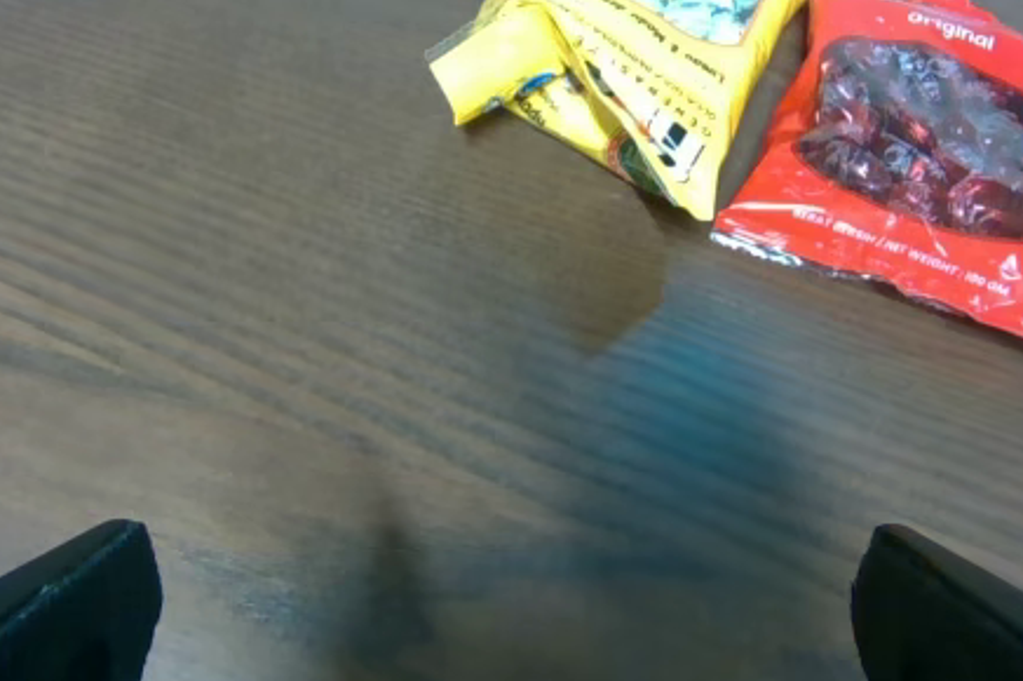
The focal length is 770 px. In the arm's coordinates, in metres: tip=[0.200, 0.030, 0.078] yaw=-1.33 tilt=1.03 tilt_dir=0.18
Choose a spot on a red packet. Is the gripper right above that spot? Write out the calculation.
Red packet: pixel (909, 189)
Spot straight below the gripper: (449, 658)
Offset right in the image ≈ 0.130 m
Offset up in the image ≈ 0.128 m
Image right, in the arm's axes = (cos(yaw), sin(yaw)) = (cos(-1.33), sin(-1.33)) = (0.238, -0.971)
Image up, in the arm's axes = (-sin(yaw), cos(yaw)) = (0.971, 0.238)
Move = offset right × image right + offset up × image up = 0.130 × (0.238, -0.971) + 0.128 × (0.971, 0.238) = (0.155, -0.096) m
New position = tip + move = (0.200, 0.030) + (0.155, -0.096) = (0.355, -0.066) m
Distance to move = √(0.155² + (-0.096)²) = 0.182 m
Lined up (within 0.02 m)? 0.182 ≥ 0.02, so no
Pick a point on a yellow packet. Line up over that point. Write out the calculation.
Yellow packet: pixel (618, 43)
Spot straight below the gripper: (449, 658)
Offset right in the image ≈ 0.039 m
Offset up in the image ≈ 0.159 m
Image right, in the arm's axes = (cos(yaw), sin(yaw)) = (cos(-1.33), sin(-1.33)) = (0.238, -0.971)
Image up, in the arm's axes = (-sin(yaw), cos(yaw)) = (0.971, 0.238)
Move = offset right × image right + offset up × image up = 0.039 × (0.238, -0.971) + 0.159 × (0.971, 0.238) = (0.164, 0.000) m
New position = tip + move = (0.200, 0.030) + (0.164, 0.000) = (0.364, 0.030) m
Distance to move = √(0.164² + 0.000²) = 0.164 m
Lined up to begin with (within 0.02 m)? 0.164 ≥ 0.02, so no
